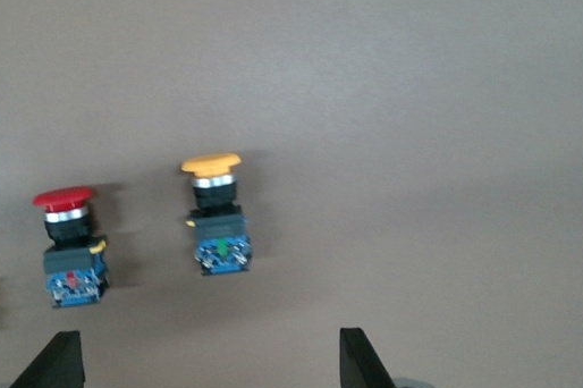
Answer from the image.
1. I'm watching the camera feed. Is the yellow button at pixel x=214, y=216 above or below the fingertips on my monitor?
above
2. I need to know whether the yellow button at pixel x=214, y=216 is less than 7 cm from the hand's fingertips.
no
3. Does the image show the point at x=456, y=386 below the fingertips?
yes
